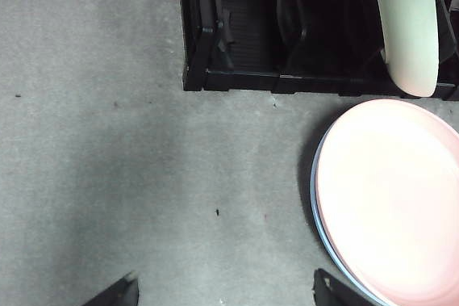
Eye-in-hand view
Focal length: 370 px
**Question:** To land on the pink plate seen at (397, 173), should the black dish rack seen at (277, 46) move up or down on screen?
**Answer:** down

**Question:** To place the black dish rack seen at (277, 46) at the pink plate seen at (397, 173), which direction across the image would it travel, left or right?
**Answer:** right

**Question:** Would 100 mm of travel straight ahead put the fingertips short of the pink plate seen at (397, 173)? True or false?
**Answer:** true

